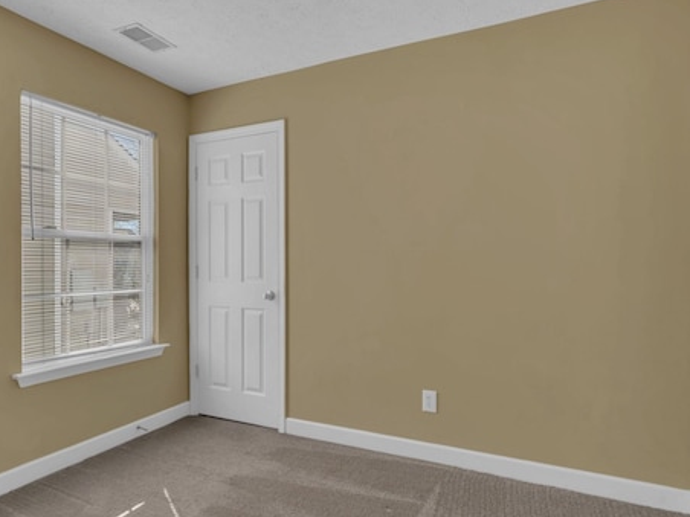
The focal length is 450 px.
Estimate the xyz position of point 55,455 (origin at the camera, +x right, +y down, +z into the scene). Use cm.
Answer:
(-168, 115, 255)

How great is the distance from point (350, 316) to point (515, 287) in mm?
1056

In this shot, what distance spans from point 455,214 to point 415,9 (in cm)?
114

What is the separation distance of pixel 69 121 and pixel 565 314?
10.2 feet

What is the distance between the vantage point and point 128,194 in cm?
316

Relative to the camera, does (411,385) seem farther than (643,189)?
Yes

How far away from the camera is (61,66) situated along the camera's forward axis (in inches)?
105

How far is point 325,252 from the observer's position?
311cm

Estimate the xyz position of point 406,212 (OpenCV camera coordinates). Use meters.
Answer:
(0.39, -0.29, 2.87)

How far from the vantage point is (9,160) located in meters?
2.41

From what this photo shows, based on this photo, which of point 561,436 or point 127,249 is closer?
point 561,436

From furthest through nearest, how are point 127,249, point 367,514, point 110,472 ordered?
point 127,249 > point 110,472 > point 367,514

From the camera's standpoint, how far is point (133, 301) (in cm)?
320

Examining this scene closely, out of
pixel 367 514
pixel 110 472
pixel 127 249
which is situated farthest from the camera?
pixel 127 249

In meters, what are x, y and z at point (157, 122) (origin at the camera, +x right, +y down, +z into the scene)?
(-1.39, -1.00, 3.34)

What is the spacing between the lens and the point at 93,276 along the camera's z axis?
2.90 m

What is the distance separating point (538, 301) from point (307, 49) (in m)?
2.08

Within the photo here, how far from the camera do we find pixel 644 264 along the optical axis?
230 cm

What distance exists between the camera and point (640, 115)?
7.65ft

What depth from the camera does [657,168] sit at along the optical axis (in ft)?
7.52

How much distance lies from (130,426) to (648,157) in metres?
3.51

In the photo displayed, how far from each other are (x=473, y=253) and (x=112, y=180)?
2.42 meters
